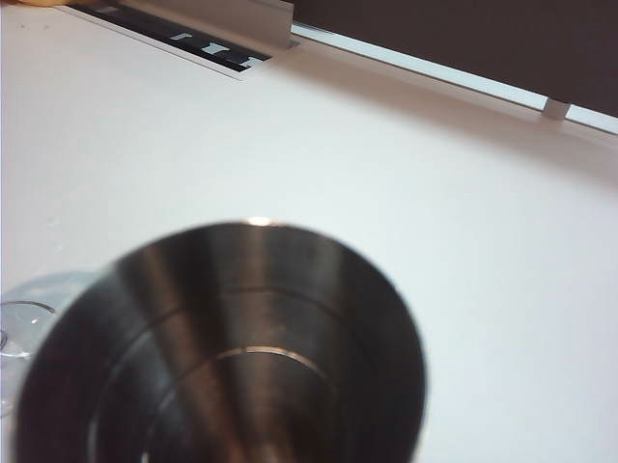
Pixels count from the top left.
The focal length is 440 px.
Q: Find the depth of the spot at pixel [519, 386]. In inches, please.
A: 9.3 inches
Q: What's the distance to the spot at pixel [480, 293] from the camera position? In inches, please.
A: 11.1 inches
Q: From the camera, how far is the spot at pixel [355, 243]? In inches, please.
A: 12.3 inches
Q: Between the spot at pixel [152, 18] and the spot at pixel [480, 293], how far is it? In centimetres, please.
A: 59.0 centimetres
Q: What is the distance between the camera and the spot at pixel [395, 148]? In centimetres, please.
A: 40.6 centimetres
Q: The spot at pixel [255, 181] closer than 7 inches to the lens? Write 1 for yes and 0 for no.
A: 0
